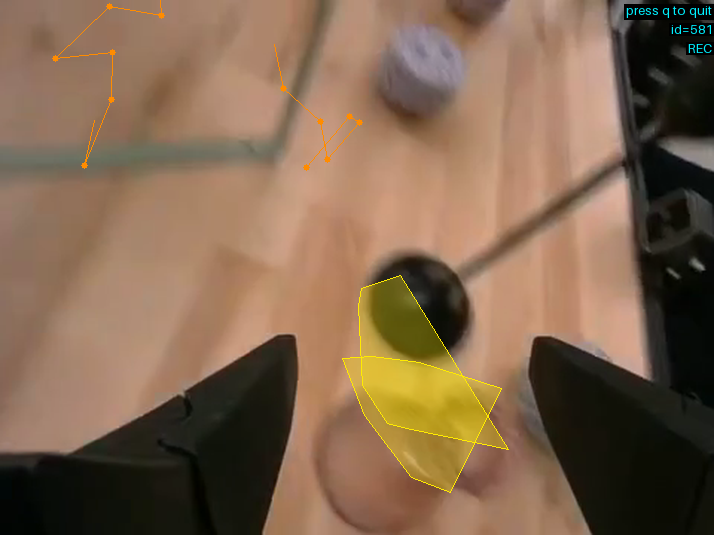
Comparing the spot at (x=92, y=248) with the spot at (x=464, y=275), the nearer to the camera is the spot at (x=92, y=248).
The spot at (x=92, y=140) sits 8.9in from the camera.
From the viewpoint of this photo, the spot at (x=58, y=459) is 1.5in away.
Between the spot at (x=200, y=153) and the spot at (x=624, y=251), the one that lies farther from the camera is the spot at (x=624, y=251).
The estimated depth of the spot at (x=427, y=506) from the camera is 8.4in.
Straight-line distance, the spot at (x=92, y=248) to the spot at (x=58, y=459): 7.7in.
